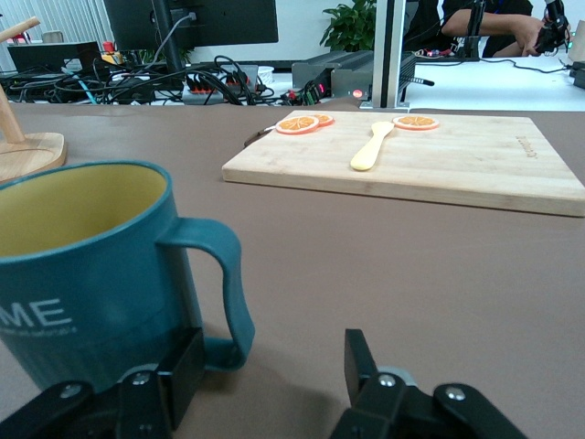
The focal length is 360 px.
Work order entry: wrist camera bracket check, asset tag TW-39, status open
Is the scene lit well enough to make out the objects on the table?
Yes, the lighting is fairly even and the tabletop objects are easy to see.

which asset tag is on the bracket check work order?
TW-39

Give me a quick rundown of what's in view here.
A teal mug with a yellow inside sits close to the camera on a brownish tabletop, with black gripper parts along the bottom edge. Behind it is a wooden cutting board holding orange slices and a small wooden spoon. In the background there's a monitor, a tangle of cables, a green plant and part of a person at a white desk.

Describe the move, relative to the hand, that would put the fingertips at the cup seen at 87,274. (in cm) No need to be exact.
left: 6, up: 5, back: 5

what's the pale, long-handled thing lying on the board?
It's a small wooden spoon.

